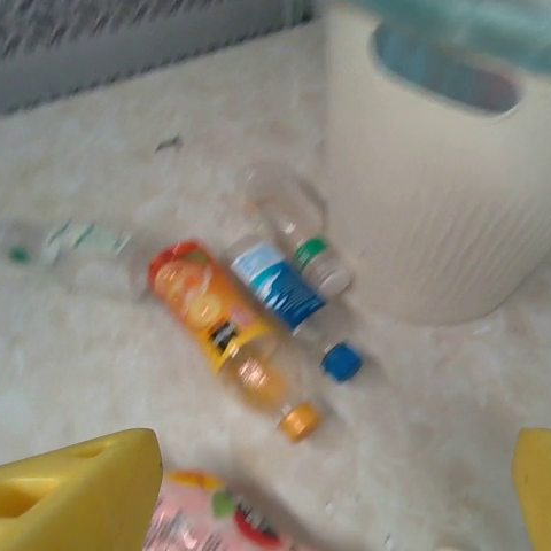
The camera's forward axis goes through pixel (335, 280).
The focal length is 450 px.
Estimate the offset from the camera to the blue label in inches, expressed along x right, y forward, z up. -1.8, 15.4, -0.4
